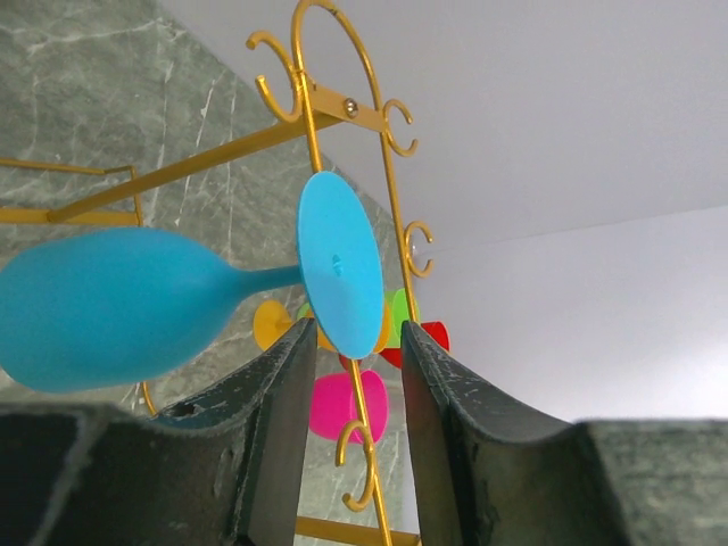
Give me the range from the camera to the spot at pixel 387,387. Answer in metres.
0.869 metres
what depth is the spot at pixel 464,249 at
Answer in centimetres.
104.0 centimetres
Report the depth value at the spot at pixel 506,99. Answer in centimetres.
61.9 centimetres
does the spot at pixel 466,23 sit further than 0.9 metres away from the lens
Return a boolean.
false
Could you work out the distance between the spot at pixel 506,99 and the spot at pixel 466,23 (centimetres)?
14.0 centimetres
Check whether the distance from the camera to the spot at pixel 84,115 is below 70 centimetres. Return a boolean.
true
